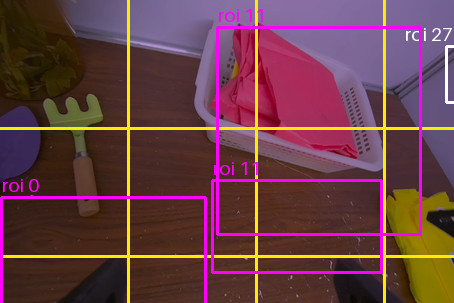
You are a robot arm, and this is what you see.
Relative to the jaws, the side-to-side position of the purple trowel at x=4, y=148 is 32 centimetres to the left.
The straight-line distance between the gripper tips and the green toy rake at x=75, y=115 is 36 centimetres.
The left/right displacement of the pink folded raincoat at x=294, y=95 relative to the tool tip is 11 centimetres to the right.
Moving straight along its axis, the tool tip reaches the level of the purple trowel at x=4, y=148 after 20 centimetres.
